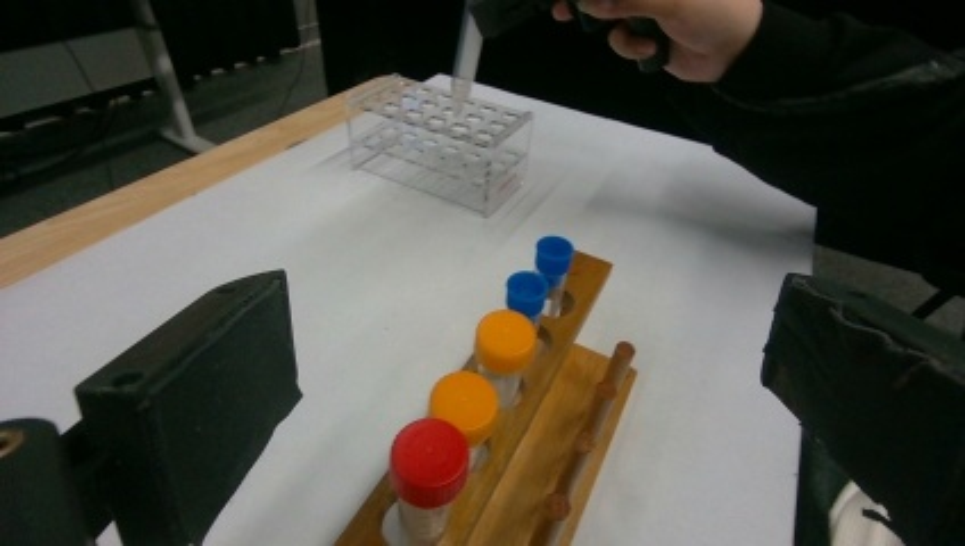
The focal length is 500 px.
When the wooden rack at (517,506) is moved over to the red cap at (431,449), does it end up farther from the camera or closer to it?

closer

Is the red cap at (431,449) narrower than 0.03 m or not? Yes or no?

yes

